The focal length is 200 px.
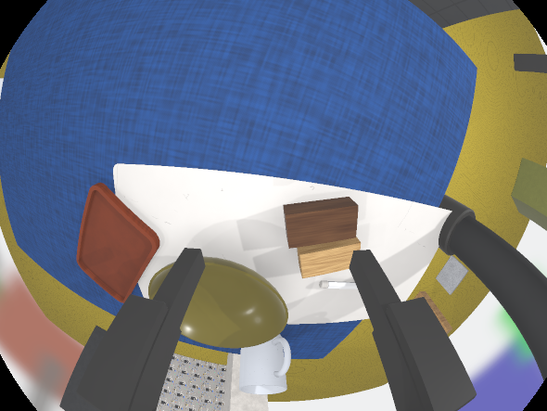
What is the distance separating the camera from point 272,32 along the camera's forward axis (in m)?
0.14

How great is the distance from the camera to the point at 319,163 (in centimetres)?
18.8

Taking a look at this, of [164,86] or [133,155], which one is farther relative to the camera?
[133,155]

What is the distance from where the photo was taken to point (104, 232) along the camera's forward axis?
0.20 metres

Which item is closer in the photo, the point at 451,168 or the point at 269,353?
the point at 451,168

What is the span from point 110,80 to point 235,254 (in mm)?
262

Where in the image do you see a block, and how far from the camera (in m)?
[320,221], 0.184 m

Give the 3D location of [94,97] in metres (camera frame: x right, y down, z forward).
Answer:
(-0.217, -0.131, 0.139)

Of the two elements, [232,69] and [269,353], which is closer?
[232,69]

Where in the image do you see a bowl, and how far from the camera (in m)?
(230, 306), 0.257 m

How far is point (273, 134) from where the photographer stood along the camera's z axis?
0.576 feet

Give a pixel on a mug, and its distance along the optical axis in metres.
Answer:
[265, 367], 0.222 metres

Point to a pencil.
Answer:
[337, 285]

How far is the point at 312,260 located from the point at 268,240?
5.5 cm

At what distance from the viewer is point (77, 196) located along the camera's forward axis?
18.3 cm

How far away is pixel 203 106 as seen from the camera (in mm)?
161

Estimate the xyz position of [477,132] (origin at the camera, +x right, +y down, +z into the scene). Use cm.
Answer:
(144.3, -54.4, 76.4)

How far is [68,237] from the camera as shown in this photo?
20.8cm

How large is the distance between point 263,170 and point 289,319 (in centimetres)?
24.2

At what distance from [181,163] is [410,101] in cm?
25.9

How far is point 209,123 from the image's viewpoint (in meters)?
0.17

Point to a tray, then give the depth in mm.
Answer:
(114, 243), 211 mm
